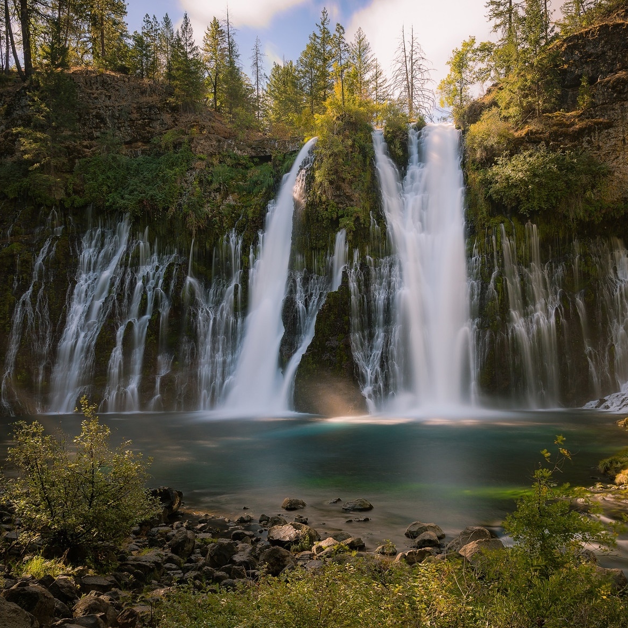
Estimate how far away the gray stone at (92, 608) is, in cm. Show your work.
Opposite edges: (74, 605), (116, 616)
Real span ≈ 40.2 cm
Apparent span = sqrt((116 - 74)^2 + (616 - 605)^2) = 43 px
Focal length ≈ 500 px
Distance from the camera = focal length * real span / apparent span = 500 * 40.2 / 43 = 467.4 cm
